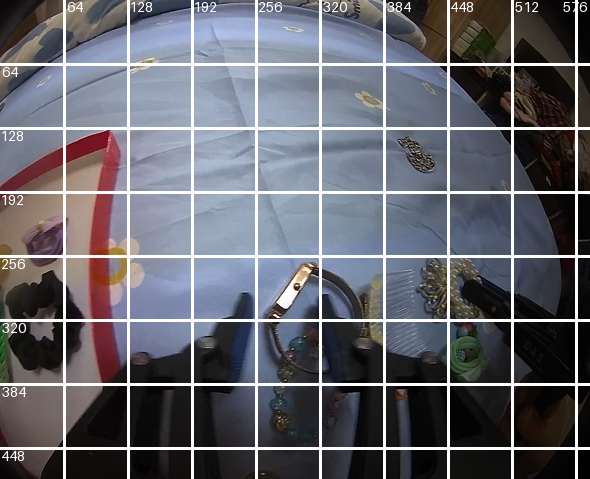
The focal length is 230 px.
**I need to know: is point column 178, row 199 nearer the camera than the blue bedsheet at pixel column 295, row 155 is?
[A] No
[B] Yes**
[B] Yes

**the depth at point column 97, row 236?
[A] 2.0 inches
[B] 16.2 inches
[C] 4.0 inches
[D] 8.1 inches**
[C] 4.0 inches

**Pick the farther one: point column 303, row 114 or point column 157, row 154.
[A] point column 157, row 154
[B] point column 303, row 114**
[B] point column 303, row 114

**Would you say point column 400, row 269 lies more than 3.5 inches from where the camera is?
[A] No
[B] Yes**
[B] Yes

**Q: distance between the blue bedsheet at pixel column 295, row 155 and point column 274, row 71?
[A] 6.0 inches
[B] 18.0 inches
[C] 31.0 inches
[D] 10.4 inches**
[A] 6.0 inches

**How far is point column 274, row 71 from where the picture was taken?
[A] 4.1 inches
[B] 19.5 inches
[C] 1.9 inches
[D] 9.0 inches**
[D] 9.0 inches

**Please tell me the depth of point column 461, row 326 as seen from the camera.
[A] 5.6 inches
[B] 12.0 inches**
[A] 5.6 inches

